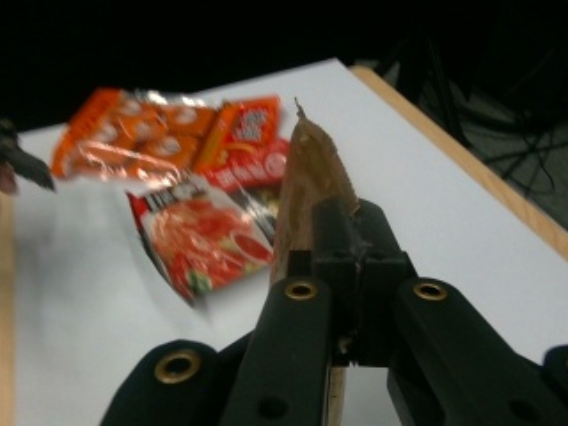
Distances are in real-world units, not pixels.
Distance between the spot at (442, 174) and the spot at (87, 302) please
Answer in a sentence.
The spot at (442, 174) and the spot at (87, 302) are 40.8 centimeters apart.
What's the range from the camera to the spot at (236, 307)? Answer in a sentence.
In camera coordinates, the spot at (236, 307) has a depth of 35.6 centimeters.
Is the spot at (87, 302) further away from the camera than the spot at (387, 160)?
nope
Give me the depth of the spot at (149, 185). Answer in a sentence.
The camera is separated from the spot at (149, 185) by 46.2 centimeters.
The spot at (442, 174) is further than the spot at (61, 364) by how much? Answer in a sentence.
The depth gap between the spot at (61, 364) and the farther spot at (442, 174) is 13.2 centimeters.
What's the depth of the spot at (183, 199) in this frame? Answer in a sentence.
The spot at (183, 199) has a depth from the camera of 39.6 centimeters.
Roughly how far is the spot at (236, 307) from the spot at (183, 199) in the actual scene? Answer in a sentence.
The distance separating the spot at (236, 307) and the spot at (183, 199) is roughly 12.3 centimeters.
